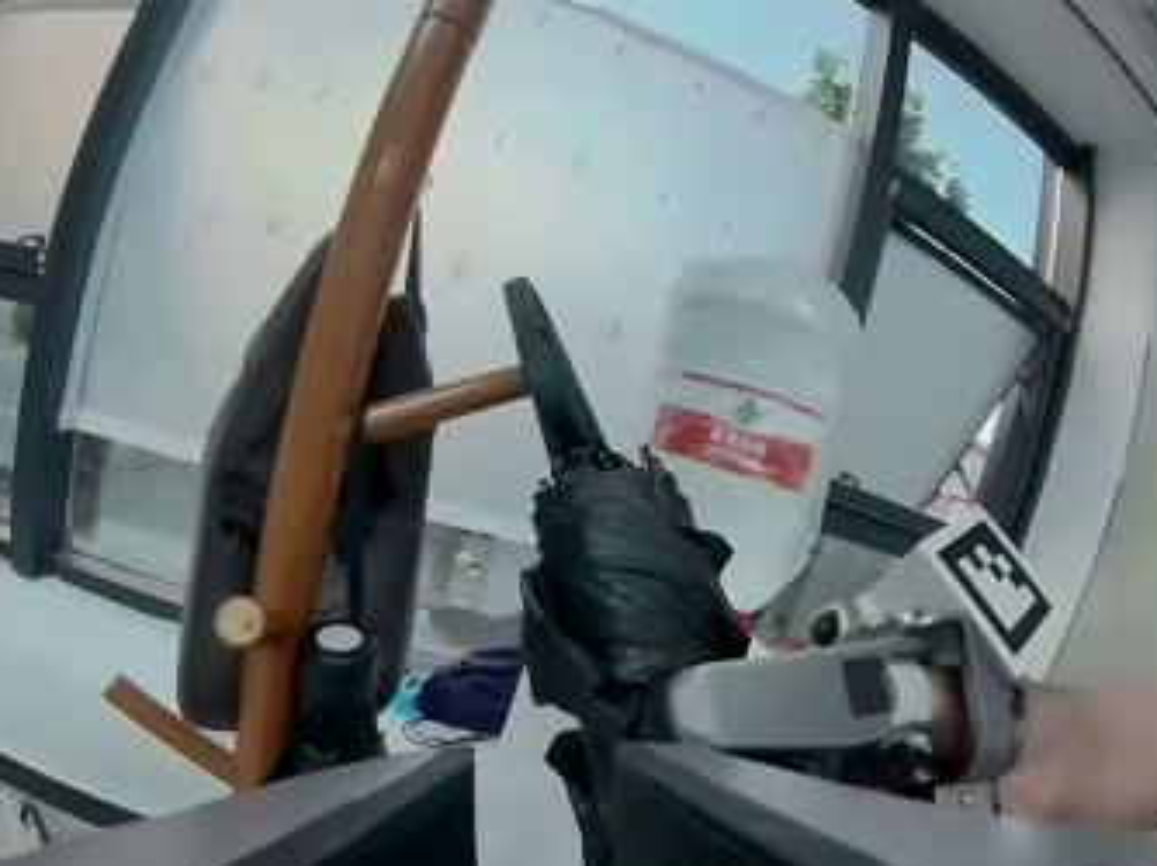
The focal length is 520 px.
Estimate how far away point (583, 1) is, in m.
0.964
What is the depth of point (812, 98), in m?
1.060
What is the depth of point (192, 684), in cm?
22.9
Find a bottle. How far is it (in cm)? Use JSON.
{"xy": [756, 348], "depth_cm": 55.7}
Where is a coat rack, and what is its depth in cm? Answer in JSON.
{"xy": [462, 15], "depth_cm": 19.6}
